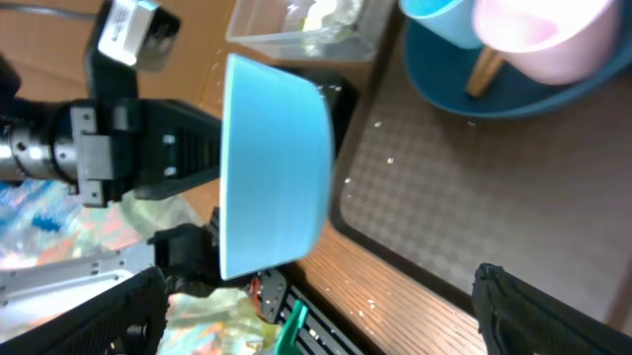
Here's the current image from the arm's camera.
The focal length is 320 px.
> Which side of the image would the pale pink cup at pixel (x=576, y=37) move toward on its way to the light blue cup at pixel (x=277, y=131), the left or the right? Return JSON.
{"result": "left"}
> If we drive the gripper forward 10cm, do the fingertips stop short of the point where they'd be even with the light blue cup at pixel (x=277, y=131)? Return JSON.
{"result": false}
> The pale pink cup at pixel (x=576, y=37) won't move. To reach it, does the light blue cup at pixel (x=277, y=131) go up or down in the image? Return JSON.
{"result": "up"}
